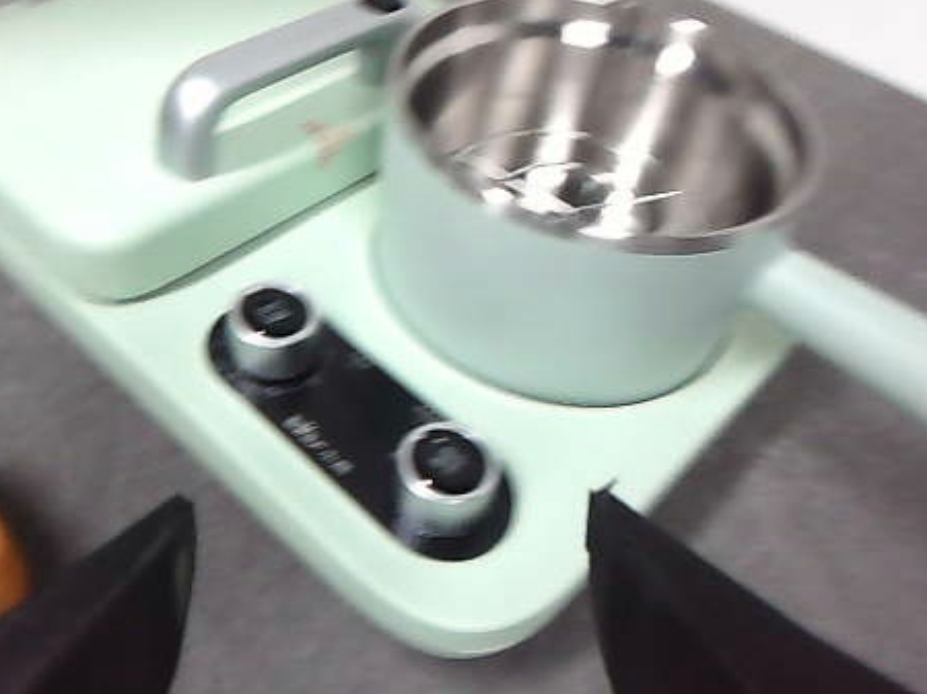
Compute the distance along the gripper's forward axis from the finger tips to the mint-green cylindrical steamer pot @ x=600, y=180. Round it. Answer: 28 centimetres
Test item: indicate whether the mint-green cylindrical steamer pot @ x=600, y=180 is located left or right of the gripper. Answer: Right
